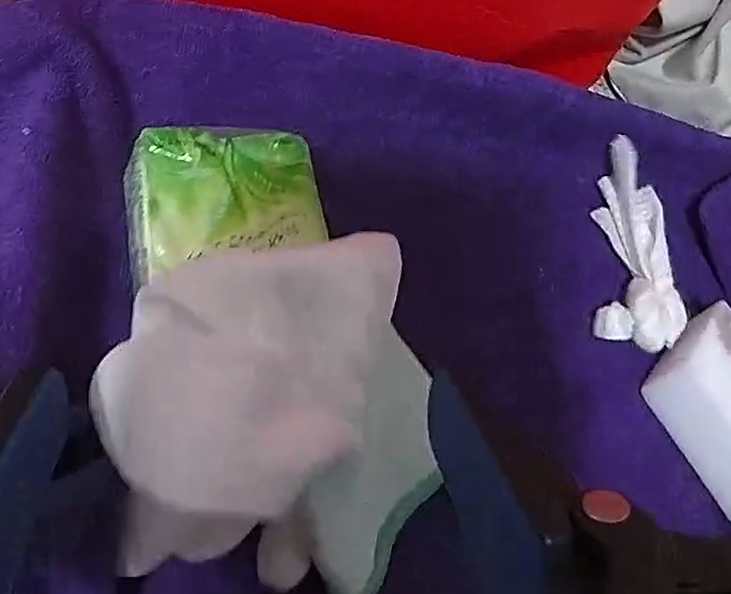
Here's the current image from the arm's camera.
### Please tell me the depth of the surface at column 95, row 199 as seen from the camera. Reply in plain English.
Around 173 mm.

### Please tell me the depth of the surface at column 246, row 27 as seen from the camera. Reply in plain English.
Around 199 mm.

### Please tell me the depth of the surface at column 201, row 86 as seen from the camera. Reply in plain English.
Around 201 mm.

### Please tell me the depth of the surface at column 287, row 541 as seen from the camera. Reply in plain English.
Around 161 mm.

